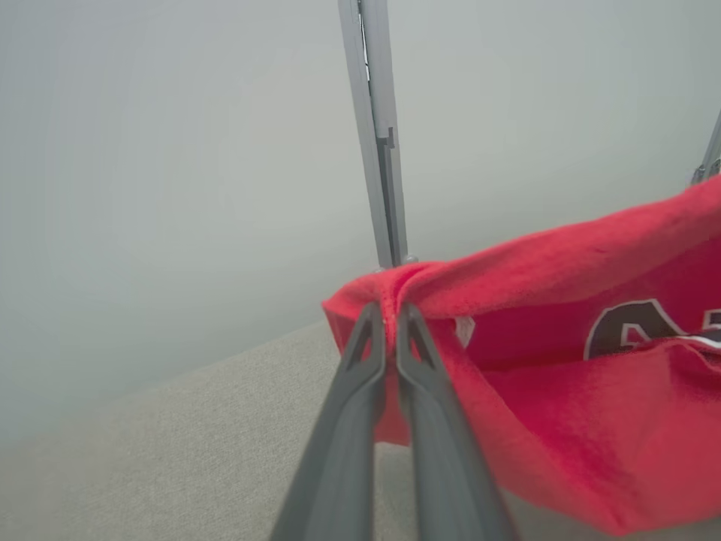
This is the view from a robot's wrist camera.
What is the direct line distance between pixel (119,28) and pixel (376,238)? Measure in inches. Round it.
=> 19 inches
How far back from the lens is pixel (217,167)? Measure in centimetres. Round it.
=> 58 centimetres
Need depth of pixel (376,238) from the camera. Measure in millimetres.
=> 733 millimetres
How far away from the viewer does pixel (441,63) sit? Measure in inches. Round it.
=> 25 inches
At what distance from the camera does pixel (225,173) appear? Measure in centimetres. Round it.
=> 59 centimetres
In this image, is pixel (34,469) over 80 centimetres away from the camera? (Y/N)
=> N
